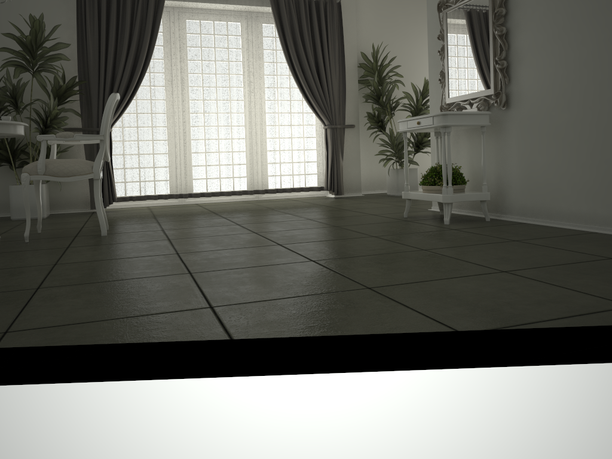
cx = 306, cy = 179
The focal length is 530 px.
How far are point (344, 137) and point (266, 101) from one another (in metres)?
1.13

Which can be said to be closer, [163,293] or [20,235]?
[163,293]

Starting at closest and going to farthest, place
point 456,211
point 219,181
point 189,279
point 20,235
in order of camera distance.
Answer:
point 189,279 → point 20,235 → point 456,211 → point 219,181

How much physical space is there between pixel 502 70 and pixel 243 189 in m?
3.75

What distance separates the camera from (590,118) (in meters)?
3.19

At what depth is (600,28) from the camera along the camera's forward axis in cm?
309

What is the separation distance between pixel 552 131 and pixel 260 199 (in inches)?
168

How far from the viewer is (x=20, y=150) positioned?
555cm

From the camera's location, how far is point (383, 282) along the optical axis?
2055mm

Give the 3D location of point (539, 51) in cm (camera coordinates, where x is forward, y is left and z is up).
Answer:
(355, -157, 86)

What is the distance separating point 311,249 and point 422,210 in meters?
2.27

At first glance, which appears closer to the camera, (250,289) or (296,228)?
(250,289)

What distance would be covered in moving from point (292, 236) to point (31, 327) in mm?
1947

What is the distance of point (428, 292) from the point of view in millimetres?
1874

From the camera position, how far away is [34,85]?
19.5 ft

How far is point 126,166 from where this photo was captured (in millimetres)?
6204

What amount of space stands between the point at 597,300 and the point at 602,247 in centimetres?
111

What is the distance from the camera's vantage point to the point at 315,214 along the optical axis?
487 centimetres

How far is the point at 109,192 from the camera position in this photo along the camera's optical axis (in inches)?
232

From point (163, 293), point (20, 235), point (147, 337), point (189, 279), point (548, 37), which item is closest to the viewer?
point (147, 337)

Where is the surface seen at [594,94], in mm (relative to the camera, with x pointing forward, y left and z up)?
(3155, -1724, 508)

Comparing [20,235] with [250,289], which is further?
[20,235]

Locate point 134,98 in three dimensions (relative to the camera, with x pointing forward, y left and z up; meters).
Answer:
(6.26, 2.03, 0.96)
